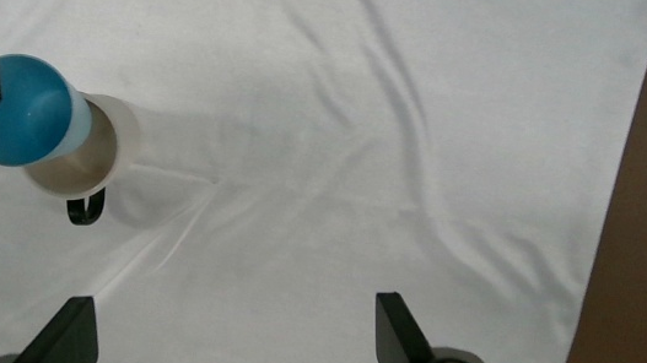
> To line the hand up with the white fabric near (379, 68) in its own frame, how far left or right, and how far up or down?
12.8 centimeters right, 8.3 centimeters up
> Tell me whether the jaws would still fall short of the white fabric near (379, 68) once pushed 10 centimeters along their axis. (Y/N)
Y
